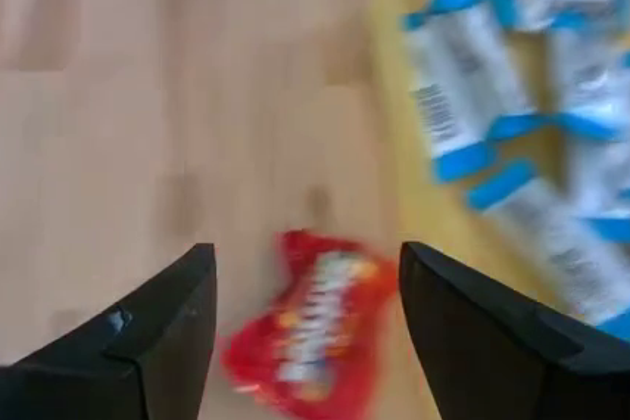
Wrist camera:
hand lined up w/ the red packet to within 4 cm? Answer: No
hand lined up w/ the blue-and-white bar to within 4 cm? Answer: No
would 7 cm of forward travel leave the gripper short of the blue-and-white bar Answer: Yes
Along the gripper's forward direction, how far do the fingertips have left to the red packet? Answer: 7.3 cm
